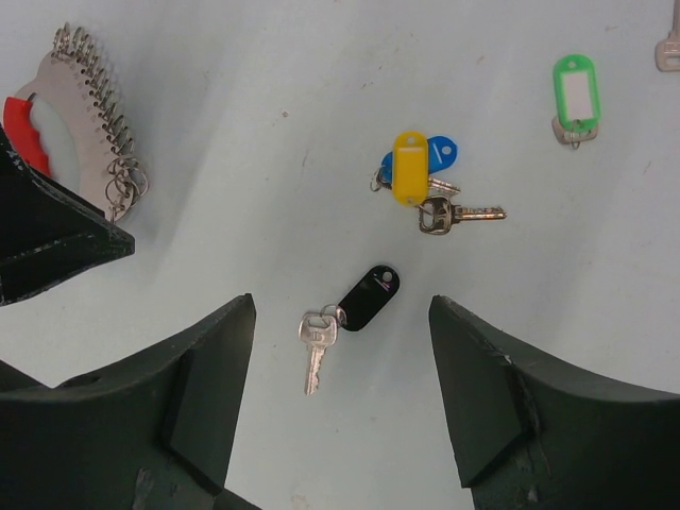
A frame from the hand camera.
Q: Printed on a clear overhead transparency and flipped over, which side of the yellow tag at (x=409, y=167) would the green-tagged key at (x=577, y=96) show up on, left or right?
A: left
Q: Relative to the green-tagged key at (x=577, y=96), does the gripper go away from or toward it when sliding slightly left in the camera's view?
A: away from
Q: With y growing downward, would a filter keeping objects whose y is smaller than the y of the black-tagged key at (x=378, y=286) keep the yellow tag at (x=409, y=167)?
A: yes
